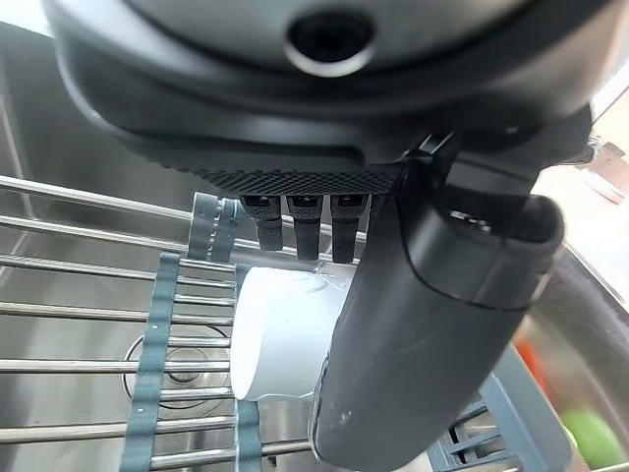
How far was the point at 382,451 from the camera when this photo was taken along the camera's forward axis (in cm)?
8.6

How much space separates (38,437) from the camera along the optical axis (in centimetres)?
12.2

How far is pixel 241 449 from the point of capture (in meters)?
0.159

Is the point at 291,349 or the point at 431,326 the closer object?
the point at 431,326

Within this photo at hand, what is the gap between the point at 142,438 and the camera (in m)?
0.146

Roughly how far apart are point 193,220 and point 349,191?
0.506 feet

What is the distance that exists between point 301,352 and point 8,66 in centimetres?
32.0

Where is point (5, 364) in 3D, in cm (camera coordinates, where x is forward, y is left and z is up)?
(15.5, 17.2, -6.2)

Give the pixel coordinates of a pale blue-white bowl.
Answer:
(280, 333)

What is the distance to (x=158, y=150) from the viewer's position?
6.0 centimetres

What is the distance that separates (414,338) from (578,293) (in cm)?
46.6

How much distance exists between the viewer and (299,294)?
0.157 meters

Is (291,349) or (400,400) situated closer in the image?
(400,400)

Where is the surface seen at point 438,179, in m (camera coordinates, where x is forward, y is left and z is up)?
(0.057, -0.021, 0.013)

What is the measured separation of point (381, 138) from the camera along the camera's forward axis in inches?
2.27

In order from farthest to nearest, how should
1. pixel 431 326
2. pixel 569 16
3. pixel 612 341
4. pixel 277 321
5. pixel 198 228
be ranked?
pixel 612 341, pixel 198 228, pixel 277 321, pixel 431 326, pixel 569 16

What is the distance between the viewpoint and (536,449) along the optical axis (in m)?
0.155

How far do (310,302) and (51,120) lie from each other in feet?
0.989
